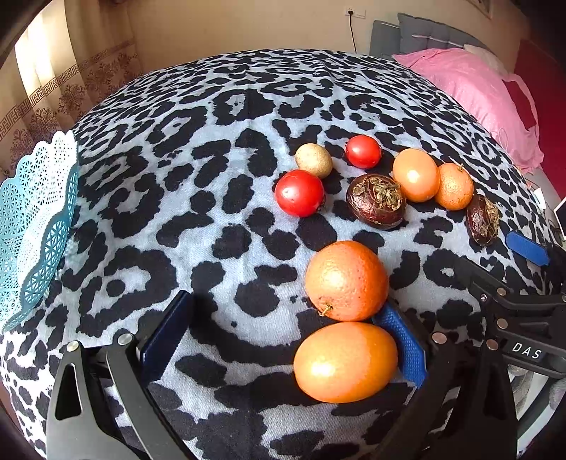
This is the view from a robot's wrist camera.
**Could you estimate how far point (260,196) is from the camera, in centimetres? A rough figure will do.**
~15 centimetres

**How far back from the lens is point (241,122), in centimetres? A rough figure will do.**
~19 centimetres

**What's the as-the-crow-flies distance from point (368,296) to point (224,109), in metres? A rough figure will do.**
~0.22 metres

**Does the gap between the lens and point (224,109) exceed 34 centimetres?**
No

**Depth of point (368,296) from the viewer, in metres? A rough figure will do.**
~0.08 metres

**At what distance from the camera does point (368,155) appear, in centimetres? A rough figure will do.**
~15 centimetres

